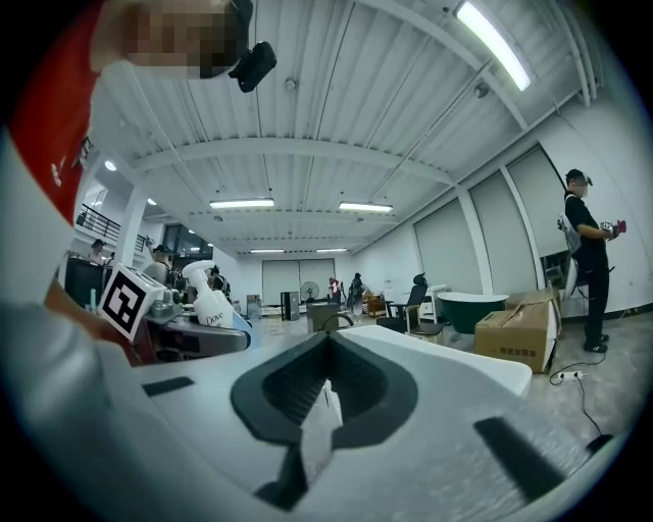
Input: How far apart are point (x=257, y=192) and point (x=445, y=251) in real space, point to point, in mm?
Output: ~4106mm
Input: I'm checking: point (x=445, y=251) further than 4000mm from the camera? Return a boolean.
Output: False
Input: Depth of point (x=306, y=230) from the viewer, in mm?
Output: ~4749mm
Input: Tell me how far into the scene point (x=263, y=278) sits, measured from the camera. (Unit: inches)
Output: ~229.3in
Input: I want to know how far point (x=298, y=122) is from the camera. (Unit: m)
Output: ~1.471m
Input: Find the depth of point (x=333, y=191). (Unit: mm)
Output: ~2926mm
